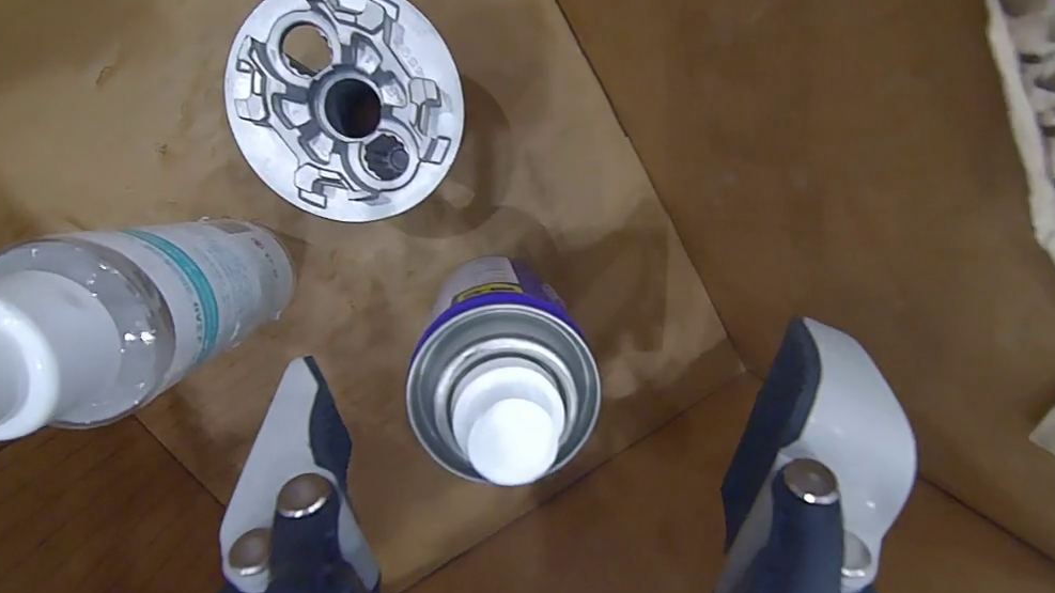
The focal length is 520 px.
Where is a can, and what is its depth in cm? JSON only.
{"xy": [503, 383], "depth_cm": 10.8}
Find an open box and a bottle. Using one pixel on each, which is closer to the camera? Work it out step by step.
Open box: at (860, 21), depth ≈ 7.4 cm
Bottle: at (117, 321), depth ≈ 11.1 cm
Compare the depths: 7.4 < 11.1
Closer to the camera: open box
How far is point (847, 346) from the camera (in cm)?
9.3
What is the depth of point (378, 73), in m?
0.141
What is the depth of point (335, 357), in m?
0.205
